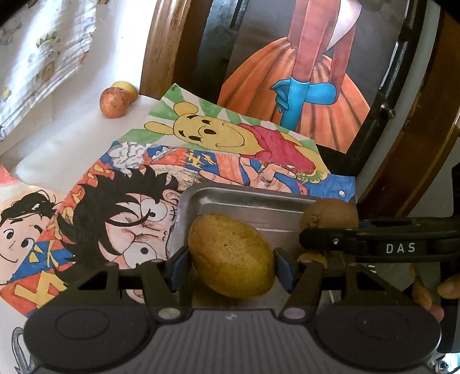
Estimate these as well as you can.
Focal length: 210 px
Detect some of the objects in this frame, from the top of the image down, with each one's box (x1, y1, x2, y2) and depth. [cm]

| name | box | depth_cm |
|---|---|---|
| orange dress painting | [218, 0, 388, 153] | 62.9 |
| small yellow fruit | [111, 81, 139, 104] | 38.2 |
| red apple | [99, 87, 131, 118] | 32.0 |
| cartoon boy drawing | [144, 102, 330, 183] | 40.9 |
| cartoon boy drawing | [56, 167, 181, 284] | 18.9 |
| metal tray | [170, 182, 318, 312] | 24.8 |
| brown kiwi | [300, 198, 359, 231] | 18.4 |
| small yellow fruit | [297, 251, 327, 268] | 18.1 |

